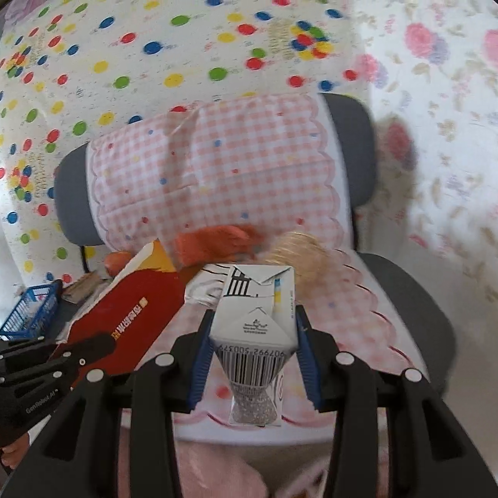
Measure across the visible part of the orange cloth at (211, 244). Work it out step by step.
True span ≈ 18.1 cm
Edge pixels: (176, 248), (262, 240)
Apparent span = √((262 − 176)² + (248 − 240)²) = 86 px
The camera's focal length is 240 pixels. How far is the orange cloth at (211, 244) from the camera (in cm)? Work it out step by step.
Distance = focal length × true span / apparent span = 240 × 18.1 / 86 = 50.5 cm
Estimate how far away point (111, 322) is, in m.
0.17
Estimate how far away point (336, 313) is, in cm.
32.4
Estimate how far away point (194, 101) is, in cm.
52.4
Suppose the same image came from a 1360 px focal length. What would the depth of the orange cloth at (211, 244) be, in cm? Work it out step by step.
Distance = focal length × true span / apparent span = 1360 × 18.1 / 86 = 286.2 cm
